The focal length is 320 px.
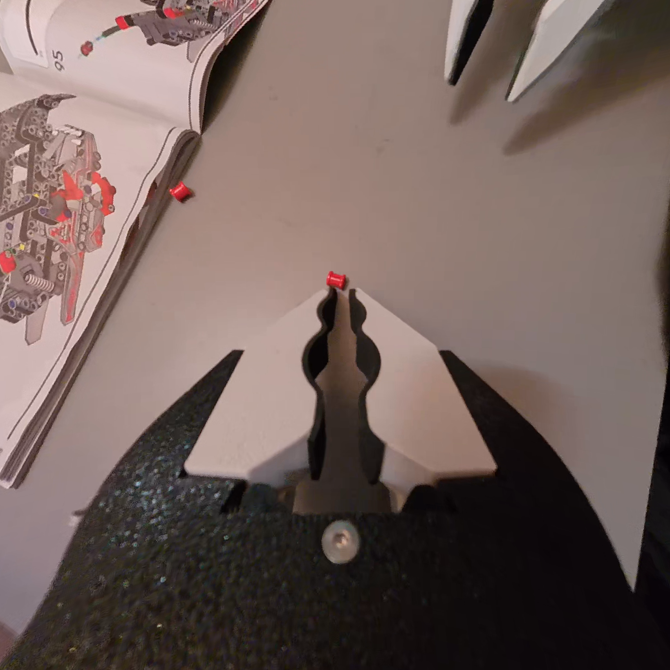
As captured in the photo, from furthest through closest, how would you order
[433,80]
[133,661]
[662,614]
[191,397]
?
[662,614], [433,80], [191,397], [133,661]

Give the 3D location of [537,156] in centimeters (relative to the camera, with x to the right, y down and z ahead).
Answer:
(10.5, -9.3, 15.7)

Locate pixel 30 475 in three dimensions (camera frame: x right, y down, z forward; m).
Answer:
(-0.140, 0.064, 0.153)

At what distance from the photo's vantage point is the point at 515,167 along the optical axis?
0.157 metres

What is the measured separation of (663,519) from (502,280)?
0.409ft

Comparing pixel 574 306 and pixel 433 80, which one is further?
pixel 433 80

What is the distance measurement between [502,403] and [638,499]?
0.355ft

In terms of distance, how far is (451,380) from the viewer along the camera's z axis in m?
0.086

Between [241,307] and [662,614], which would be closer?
[241,307]

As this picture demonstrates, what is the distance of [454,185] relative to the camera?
0.158m

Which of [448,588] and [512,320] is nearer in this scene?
[448,588]

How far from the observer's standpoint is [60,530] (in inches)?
5.79

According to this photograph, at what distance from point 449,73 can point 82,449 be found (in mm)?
240

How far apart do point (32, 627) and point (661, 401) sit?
0.204 meters

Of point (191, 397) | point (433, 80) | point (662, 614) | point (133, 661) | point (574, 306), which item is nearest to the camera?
point (133, 661)

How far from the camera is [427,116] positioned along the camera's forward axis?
16.6 centimetres

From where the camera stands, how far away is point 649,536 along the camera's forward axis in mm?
145

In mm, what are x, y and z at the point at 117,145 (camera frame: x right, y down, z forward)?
(-113, -100, 166)

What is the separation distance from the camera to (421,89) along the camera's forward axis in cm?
16.9

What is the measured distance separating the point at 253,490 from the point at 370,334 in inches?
2.27

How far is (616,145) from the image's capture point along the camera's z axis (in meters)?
0.154

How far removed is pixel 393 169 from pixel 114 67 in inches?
6.34

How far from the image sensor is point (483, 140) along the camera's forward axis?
16.1 cm
